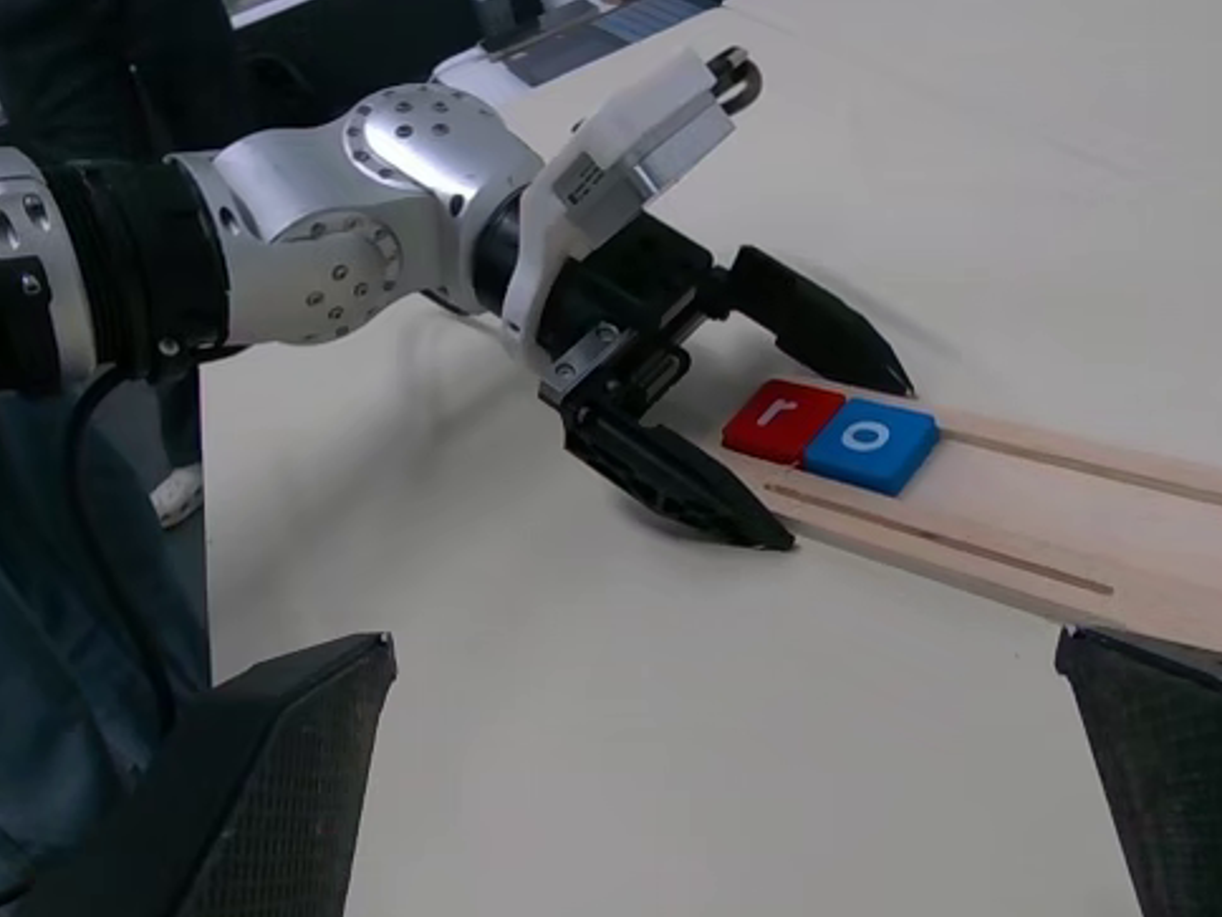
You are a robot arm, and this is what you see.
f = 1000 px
To shove the wooden tray at (1041, 521) toward the middle of the image, which side of it do you press on, right or left?

right

Does the wooden tray at (1041, 521) come after or before the image centre in a left-to-right scan?

after

